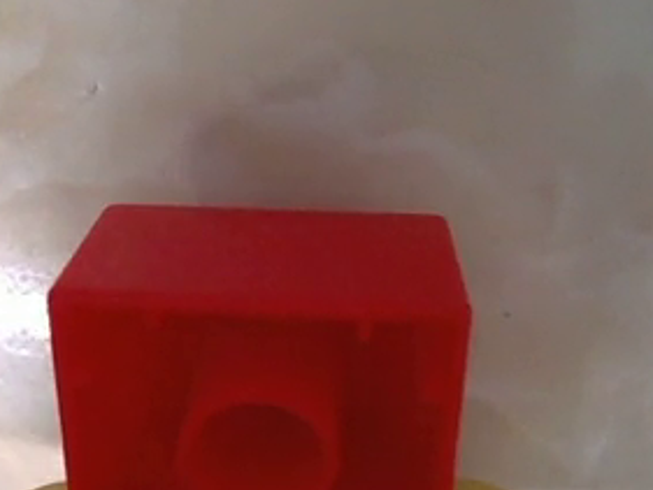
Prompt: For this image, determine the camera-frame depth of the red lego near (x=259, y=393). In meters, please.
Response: Approximately 0.071 m

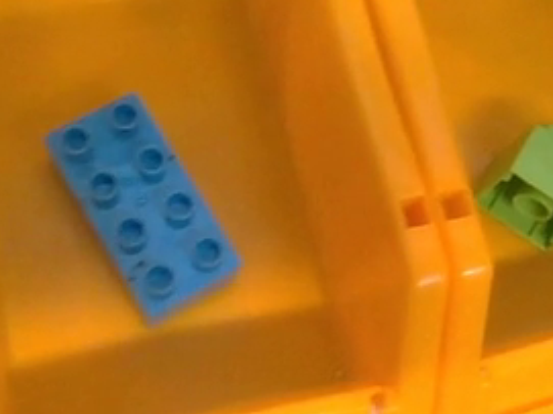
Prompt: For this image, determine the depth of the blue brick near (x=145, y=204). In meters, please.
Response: Approximately 0.238 m

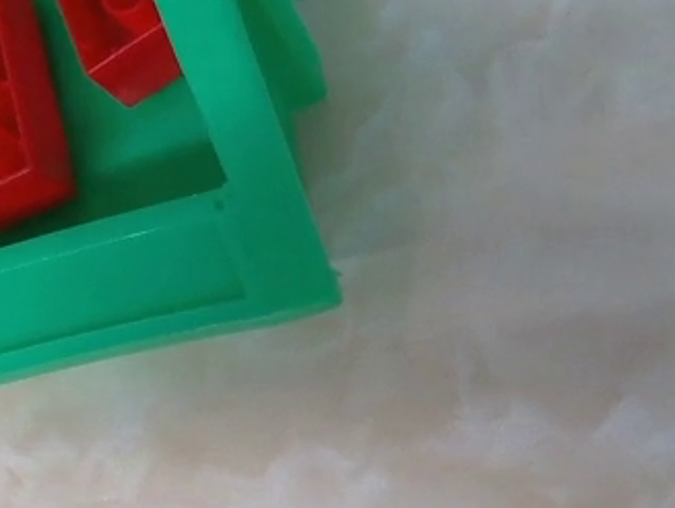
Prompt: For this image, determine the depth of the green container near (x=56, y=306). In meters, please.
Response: Approximately 0.152 m

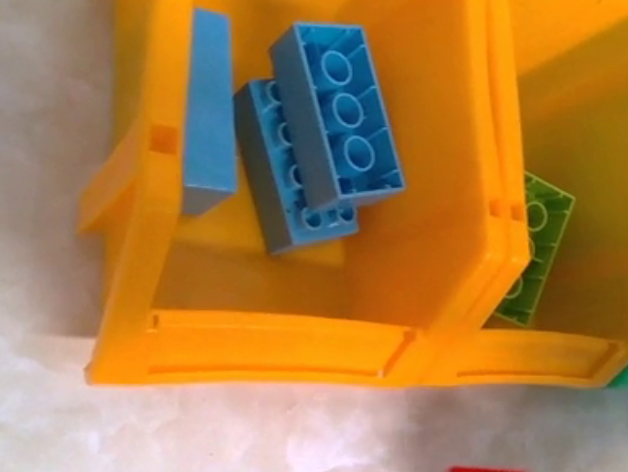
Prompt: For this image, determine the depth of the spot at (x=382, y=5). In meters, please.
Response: Approximately 0.268 m

